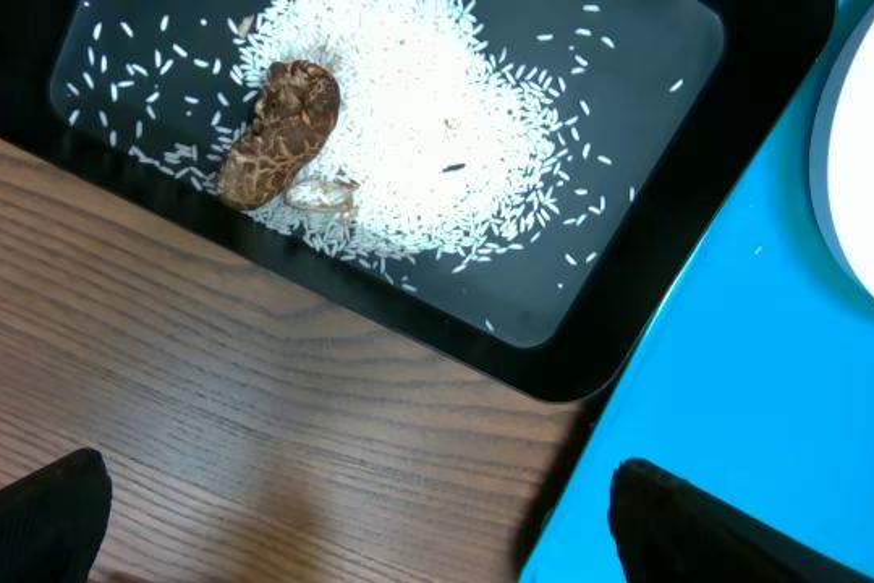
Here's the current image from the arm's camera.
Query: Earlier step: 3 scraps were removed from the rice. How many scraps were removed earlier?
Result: Earlier, 3 scraps were removed from the rice.
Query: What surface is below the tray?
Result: The tray is on a brown surface with a wood-grain pattern.
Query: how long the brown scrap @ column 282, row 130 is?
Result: 6.1 cm.
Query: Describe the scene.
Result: A black tray holds a pile of white rice with a wrinkled brown item and a few small scraps in it. To the right is a bright blue surface with part of a round white object on it. Two dark gripper fingers show at the bottom corners, over a wood-grain surface and the blue area.
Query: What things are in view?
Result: There is a black tray, white rice, a wrinkled brown item, a pale dried scrap, a small dark bit, a bright blue surface, part of a round white object and two dark gripper fingers.
